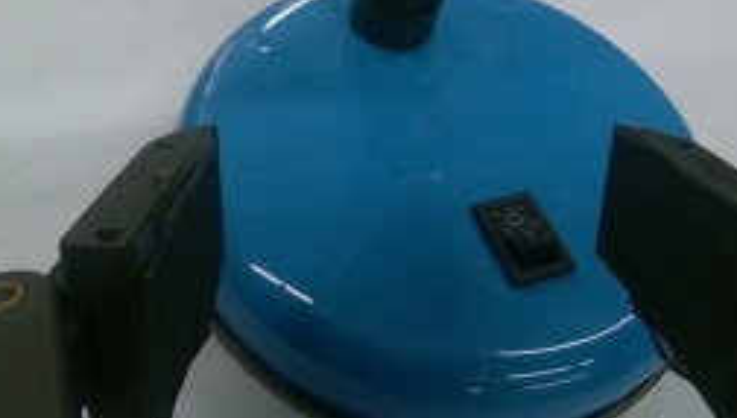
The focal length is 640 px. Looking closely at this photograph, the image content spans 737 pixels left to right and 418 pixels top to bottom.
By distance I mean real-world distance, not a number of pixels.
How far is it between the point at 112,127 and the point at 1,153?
0.029 metres

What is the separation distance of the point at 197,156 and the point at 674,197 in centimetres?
6.7

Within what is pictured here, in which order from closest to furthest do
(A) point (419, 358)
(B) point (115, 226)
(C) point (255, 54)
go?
(B) point (115, 226) → (A) point (419, 358) → (C) point (255, 54)

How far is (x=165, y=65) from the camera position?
19.3 cm

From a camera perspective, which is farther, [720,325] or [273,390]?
[273,390]

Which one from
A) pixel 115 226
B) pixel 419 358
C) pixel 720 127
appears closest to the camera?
pixel 115 226

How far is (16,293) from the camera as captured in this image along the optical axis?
66 mm

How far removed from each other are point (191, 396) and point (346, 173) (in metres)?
0.059

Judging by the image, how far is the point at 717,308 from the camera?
0.262ft

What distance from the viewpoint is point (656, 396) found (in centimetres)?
15.2

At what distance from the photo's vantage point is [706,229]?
8.3 centimetres

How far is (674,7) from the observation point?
0.240m

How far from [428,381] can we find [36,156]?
4.69 inches

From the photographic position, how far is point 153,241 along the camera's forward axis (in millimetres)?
72

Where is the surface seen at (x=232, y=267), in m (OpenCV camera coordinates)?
(-0.029, 0.012, 0.134)

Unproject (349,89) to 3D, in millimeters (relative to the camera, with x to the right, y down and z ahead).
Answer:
(-5, -31, 161)

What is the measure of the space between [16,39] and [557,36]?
0.165 metres

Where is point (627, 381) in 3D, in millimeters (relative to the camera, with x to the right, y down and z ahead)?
(54, 36, 137)

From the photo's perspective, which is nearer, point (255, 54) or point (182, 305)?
point (182, 305)

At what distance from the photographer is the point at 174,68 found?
192mm

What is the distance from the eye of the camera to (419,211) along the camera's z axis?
5.63 inches

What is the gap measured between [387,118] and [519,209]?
3.9 cm
